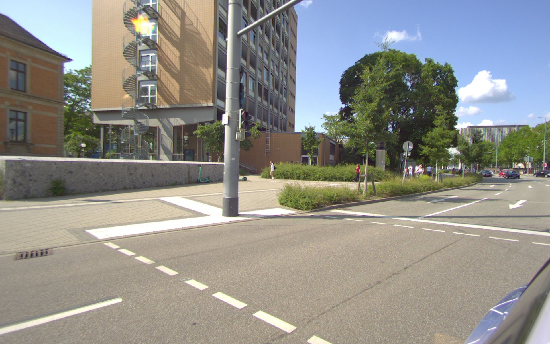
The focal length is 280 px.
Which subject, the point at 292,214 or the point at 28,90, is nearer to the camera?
the point at 292,214

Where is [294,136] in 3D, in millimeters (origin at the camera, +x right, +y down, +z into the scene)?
(2834, -3675, 34224)

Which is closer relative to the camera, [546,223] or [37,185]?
[546,223]

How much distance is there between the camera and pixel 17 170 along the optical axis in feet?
32.2

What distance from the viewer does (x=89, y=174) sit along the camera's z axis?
12.0m

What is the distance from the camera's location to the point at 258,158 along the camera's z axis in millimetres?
35118

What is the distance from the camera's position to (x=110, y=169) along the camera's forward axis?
42.1ft

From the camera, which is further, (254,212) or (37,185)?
(37,185)

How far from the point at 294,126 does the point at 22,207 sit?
6670 centimetres

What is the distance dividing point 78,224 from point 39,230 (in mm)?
797

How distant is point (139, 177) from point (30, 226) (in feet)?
25.3

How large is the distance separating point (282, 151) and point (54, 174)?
2570cm

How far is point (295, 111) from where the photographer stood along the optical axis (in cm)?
7269

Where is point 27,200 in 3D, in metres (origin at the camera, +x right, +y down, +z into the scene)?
(-8.28, 1.04, 9.66)

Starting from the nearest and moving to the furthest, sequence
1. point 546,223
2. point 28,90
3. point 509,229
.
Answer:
point 509,229
point 546,223
point 28,90

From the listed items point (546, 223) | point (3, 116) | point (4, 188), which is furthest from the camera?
point (3, 116)

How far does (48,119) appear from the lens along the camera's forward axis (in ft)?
87.7

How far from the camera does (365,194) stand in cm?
1331

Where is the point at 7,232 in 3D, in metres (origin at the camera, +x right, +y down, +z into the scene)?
(-5.63, 1.32, 6.08)

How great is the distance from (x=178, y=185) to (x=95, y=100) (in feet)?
93.9

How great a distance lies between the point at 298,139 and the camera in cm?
3416

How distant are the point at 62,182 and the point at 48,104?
21282 millimetres

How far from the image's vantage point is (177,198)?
11.3m
